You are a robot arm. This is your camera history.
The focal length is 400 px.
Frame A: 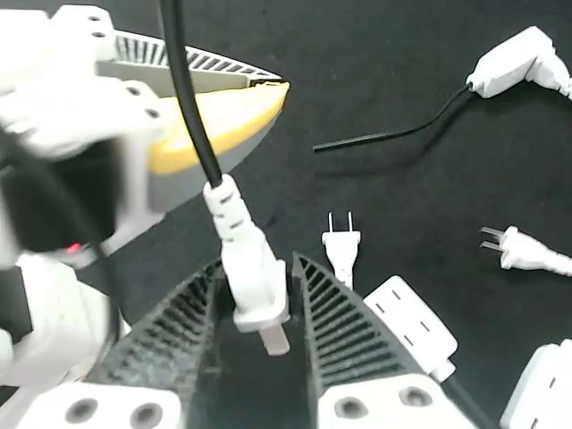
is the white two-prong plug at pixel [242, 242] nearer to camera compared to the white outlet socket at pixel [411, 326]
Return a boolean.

true

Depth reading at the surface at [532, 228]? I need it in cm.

about 24.6 cm

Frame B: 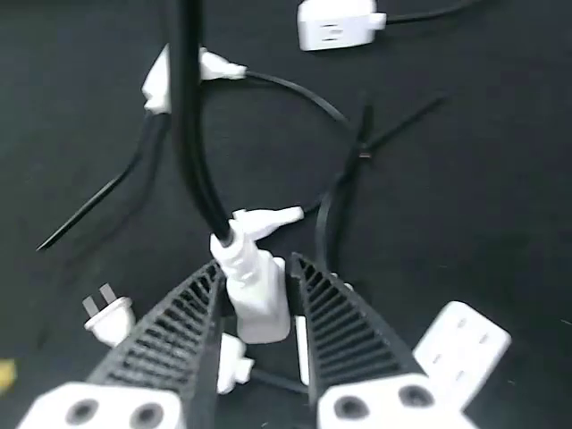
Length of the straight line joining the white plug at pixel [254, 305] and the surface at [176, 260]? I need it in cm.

about 15.5 cm

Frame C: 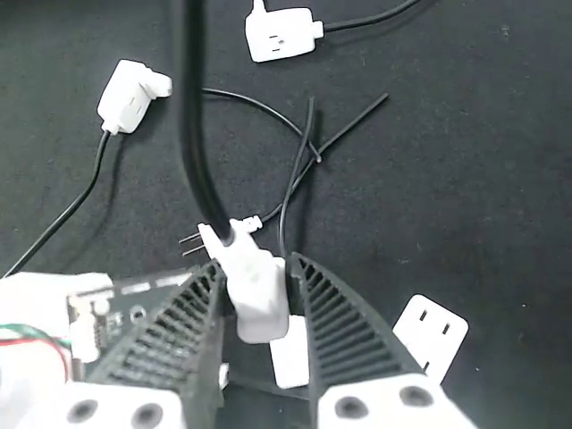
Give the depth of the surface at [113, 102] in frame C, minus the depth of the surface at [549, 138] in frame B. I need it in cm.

5.3 cm

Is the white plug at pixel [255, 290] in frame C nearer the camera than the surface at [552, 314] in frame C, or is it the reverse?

the white plug at pixel [255, 290] in frame C

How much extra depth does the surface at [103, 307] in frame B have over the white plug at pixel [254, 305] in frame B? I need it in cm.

about 14.0 cm

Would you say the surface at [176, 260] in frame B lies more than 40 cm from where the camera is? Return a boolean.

false

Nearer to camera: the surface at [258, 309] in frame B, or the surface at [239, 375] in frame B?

the surface at [258, 309] in frame B

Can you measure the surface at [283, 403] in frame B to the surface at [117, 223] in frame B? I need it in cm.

about 15.9 cm

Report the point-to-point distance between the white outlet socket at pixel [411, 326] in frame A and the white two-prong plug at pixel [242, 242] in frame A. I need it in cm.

about 14.4 cm

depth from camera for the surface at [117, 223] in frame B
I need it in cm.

about 27.8 cm

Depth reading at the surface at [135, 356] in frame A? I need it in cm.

about 8.5 cm

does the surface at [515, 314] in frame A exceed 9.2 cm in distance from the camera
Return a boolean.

true

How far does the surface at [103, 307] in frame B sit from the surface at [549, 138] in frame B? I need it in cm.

about 29.2 cm

